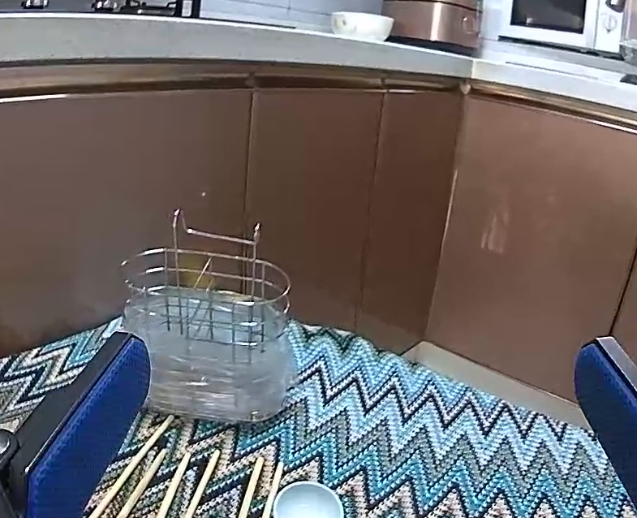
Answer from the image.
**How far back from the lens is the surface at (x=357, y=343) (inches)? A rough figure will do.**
It's 22 in away.

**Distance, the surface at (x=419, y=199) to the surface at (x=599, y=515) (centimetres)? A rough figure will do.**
Looks like 78 cm.

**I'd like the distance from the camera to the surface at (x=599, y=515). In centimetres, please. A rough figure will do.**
About 33 cm.

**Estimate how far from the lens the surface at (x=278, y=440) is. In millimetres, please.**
428 mm from the camera.

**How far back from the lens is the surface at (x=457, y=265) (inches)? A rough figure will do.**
The surface at (x=457, y=265) sits about 46 in away.

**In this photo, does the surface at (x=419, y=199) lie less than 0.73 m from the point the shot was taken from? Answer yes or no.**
No.

